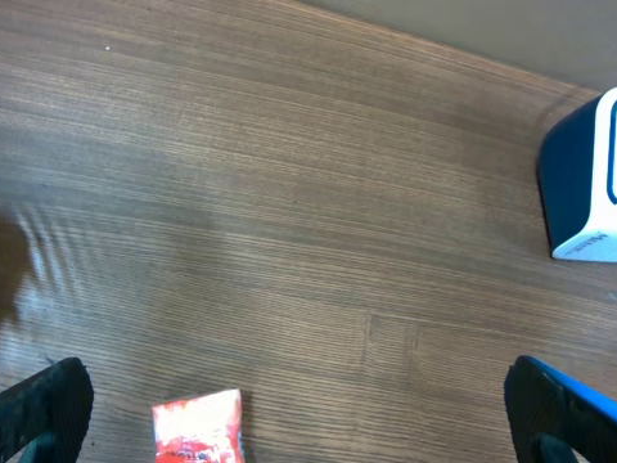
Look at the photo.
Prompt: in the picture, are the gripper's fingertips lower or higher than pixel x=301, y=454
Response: higher

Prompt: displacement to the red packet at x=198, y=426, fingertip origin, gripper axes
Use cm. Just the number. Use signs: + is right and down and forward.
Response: (-5.8, 13.5, 9.6)

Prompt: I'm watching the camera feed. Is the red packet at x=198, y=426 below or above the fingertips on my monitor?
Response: below

